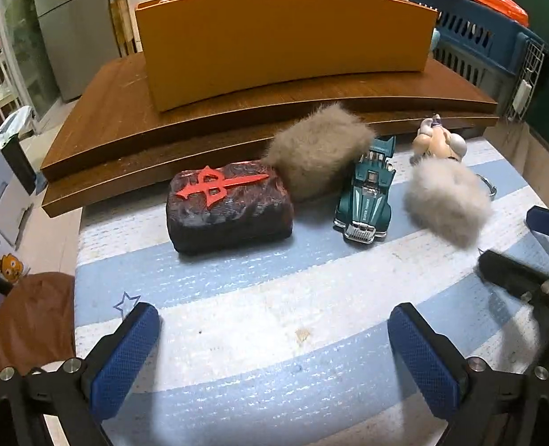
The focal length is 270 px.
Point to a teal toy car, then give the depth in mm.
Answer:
[367, 197], 129 mm

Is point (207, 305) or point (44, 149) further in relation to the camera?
point (44, 149)

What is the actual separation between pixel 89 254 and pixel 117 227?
0.02 meters

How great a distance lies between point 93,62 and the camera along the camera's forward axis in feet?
4.33

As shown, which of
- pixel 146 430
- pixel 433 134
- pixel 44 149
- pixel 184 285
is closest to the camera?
pixel 146 430

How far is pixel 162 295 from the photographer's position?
117 mm

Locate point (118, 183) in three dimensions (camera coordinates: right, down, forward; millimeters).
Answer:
(-87, -22, 134)

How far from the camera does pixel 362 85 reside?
17.1 centimetres

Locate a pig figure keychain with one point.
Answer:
(436,144)

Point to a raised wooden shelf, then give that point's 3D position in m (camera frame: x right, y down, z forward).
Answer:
(118, 117), at (-0.103, -0.070, 0.150)

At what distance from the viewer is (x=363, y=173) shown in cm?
13.3

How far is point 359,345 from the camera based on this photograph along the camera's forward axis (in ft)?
0.34

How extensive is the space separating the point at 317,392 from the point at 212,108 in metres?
0.15

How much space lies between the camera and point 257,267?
0.419 feet

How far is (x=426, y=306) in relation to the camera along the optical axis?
0.369ft

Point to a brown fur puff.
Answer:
(318, 148)

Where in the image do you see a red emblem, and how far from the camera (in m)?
(214,186), 0.121 m

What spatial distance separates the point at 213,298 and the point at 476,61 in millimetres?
727

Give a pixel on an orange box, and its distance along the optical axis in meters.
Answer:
(283,42), 0.140 meters

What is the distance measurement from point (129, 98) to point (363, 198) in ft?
0.57

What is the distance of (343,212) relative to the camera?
0.13m

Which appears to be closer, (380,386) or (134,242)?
(380,386)

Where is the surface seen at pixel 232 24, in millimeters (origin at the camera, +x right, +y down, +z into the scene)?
(-22, -107, 118)
